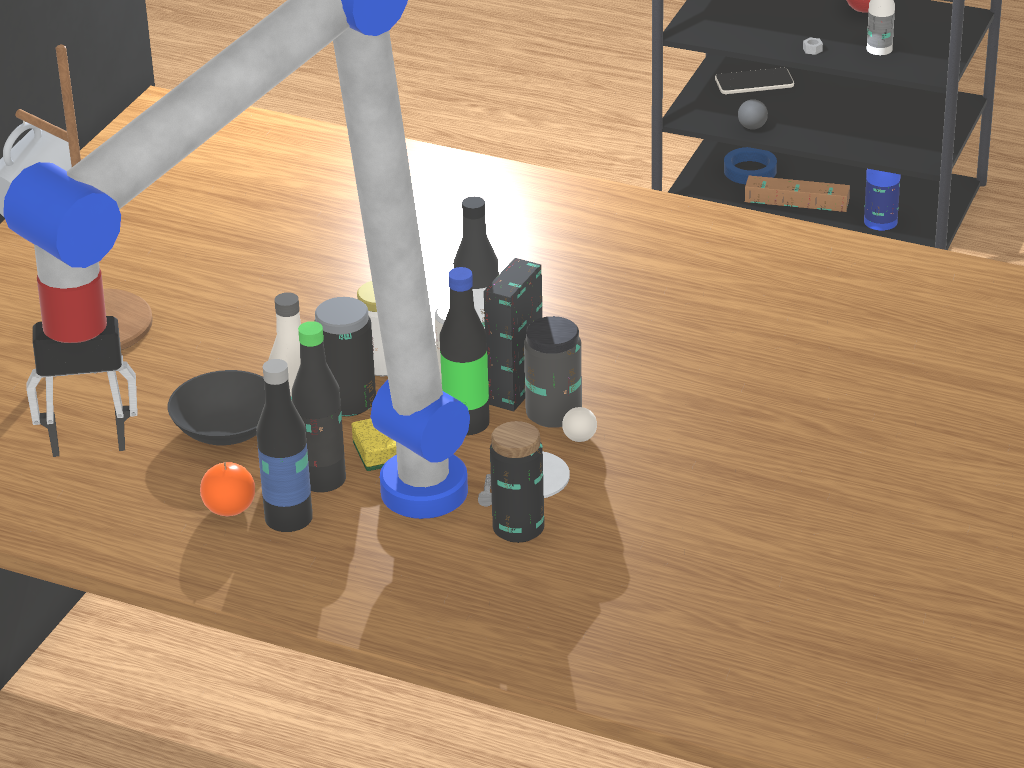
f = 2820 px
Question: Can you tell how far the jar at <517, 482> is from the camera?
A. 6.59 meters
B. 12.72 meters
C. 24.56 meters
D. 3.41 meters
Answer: D. 3.41 meters

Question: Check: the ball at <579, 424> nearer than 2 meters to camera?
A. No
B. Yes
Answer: A. No

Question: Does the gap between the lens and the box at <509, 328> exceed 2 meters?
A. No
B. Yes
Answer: B. Yes

